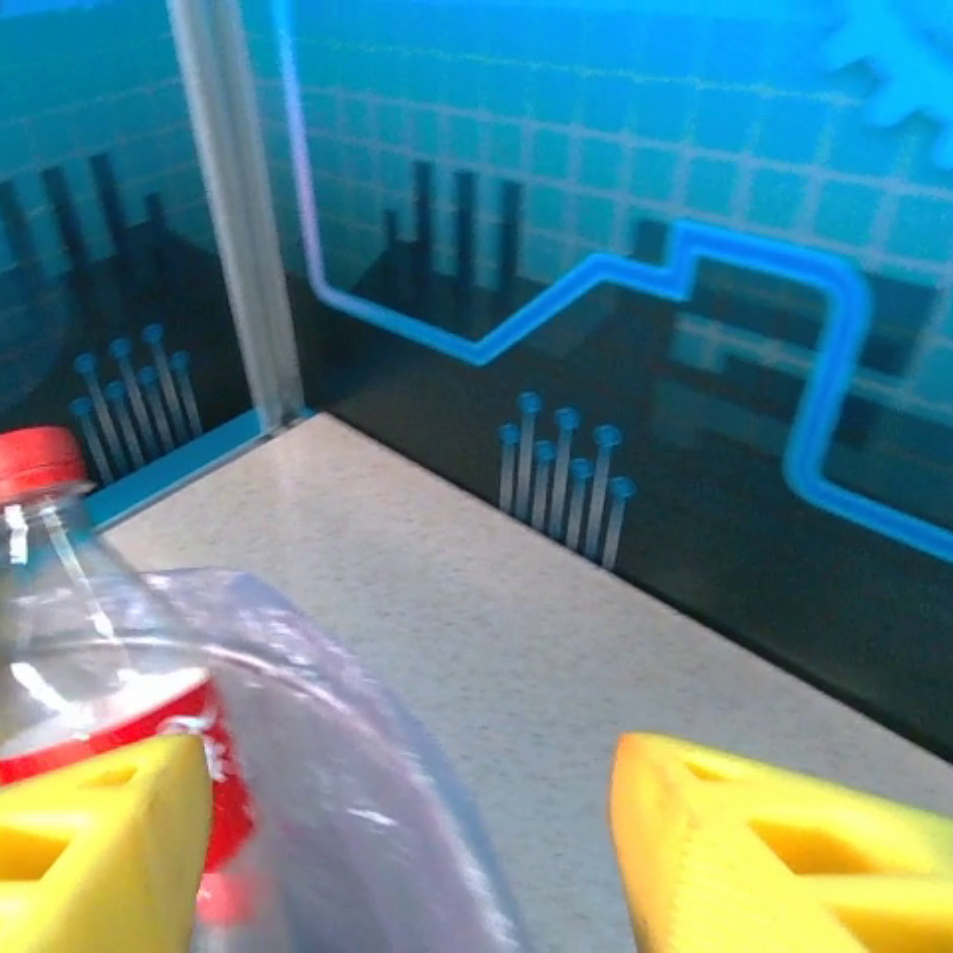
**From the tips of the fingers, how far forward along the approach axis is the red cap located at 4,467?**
0.117 m

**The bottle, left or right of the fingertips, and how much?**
left 0.082 m

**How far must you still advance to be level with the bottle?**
0.092 m

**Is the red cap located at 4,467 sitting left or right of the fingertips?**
left

